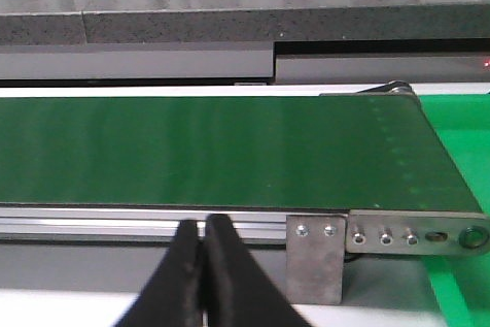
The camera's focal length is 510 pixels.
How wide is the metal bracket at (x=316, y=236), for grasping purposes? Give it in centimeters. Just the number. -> 3.2
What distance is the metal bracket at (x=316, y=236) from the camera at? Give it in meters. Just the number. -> 0.294
